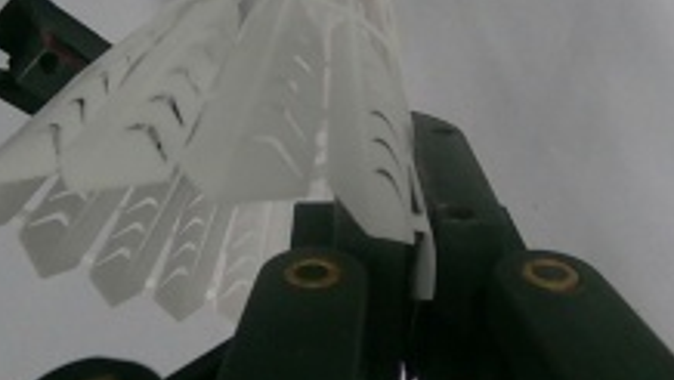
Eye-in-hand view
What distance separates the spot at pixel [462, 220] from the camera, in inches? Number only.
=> 3.1
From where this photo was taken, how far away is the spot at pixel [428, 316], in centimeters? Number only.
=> 7.6
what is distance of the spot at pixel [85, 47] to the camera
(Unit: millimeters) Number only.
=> 102
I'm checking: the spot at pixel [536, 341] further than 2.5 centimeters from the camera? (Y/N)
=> Y
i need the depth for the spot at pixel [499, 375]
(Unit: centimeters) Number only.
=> 7.2
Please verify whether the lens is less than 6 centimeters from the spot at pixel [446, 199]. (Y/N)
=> N
